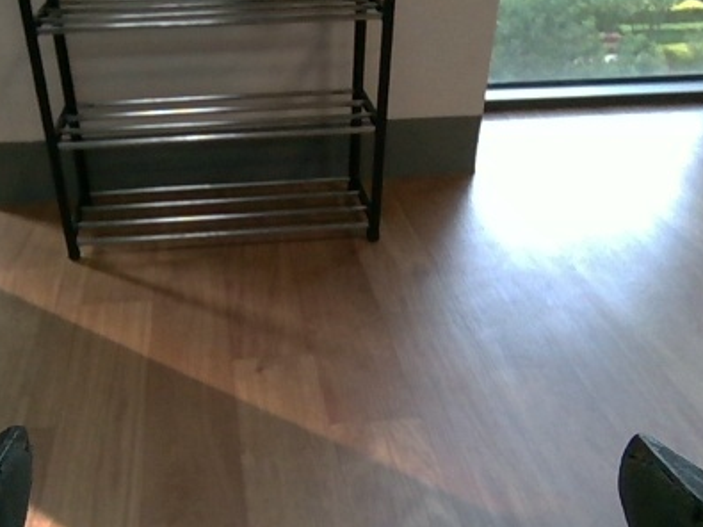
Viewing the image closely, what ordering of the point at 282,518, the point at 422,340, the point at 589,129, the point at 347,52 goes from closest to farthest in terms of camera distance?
1. the point at 282,518
2. the point at 422,340
3. the point at 347,52
4. the point at 589,129

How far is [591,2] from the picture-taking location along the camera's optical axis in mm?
1759

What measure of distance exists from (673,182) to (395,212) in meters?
0.588

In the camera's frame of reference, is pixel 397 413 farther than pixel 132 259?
No

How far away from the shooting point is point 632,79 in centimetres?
187.3

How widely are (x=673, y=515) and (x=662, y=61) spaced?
6.473ft

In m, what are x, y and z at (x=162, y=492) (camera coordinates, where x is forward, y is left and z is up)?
(0.724, 0.199, -0.242)

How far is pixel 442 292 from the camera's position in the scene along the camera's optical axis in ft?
3.577

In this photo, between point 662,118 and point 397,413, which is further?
point 662,118

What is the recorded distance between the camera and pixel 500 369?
93.8 centimetres

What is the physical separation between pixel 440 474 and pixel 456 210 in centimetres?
65.2

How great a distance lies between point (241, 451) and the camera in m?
0.782

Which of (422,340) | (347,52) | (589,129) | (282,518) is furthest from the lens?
(589,129)

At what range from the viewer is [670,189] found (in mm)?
1457

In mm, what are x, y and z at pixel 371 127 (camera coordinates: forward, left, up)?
(1259, -31, 237)

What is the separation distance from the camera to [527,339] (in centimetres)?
100.0

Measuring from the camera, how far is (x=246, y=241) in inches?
46.83

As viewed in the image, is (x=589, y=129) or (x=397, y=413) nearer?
(x=397, y=413)

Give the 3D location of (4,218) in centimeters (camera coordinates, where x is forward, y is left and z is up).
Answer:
(120.6, 61.9, 8.2)

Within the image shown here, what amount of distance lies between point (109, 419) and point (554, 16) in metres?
1.444

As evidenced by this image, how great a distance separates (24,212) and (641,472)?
4.272 feet

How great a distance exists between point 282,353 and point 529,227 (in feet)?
1.866

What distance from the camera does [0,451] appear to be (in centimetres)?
8.3
